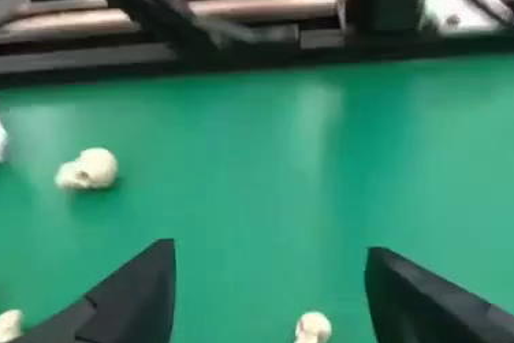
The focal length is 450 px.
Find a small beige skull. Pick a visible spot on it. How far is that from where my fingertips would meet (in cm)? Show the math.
Where the fingertips would meet: pixel (274, 265), depth ≈ 10.9 cm
Small beige skull: pixel (310, 334), depth ≈ 18.3 cm
Forward = object depth − fingertip depth = 18.3 − 10.9 = 7.4 cm
Right of the fingertips ≈ 2.2 cm
Down from the fingertips ≈ 4.1 cm
Total distance = √(forward² + right² + down²) = √(7.4² + 2.2² + 4.1²) = 8.7 cm
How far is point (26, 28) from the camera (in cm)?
40.2
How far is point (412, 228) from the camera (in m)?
0.223
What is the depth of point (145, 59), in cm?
34.1
